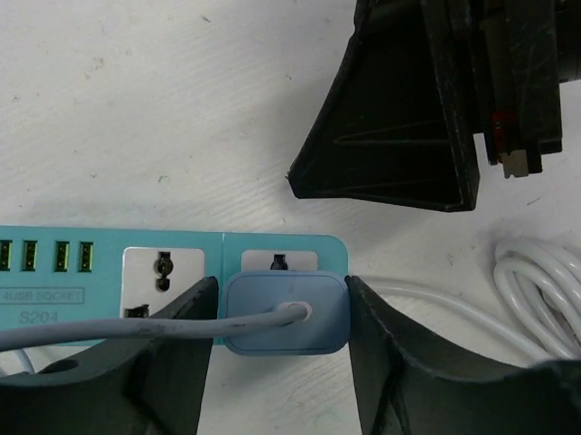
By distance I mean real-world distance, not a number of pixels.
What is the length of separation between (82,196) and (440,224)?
7.37 inches

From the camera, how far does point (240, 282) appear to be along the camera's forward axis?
0.412 feet

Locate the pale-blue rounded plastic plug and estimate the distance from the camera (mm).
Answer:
(268, 324), 114 mm

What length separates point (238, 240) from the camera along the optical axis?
16.9 cm

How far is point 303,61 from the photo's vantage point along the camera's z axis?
212 mm

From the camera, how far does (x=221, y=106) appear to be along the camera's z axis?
20.5cm

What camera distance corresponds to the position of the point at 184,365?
0.10m

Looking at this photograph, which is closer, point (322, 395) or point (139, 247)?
point (139, 247)

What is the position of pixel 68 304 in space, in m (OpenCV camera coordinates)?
(-0.090, 0.035, 0.159)

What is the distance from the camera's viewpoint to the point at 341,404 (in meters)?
0.20

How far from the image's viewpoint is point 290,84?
21.0 cm

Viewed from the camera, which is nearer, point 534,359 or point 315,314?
point 315,314

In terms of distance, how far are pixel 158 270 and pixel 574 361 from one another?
15.4cm

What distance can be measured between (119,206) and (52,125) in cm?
5.2

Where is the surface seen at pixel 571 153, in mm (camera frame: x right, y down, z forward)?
(169, -38, 226)

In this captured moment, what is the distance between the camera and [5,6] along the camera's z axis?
0.647 ft

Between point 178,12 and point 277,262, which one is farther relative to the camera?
point 178,12

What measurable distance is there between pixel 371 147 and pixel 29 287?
0.15 meters
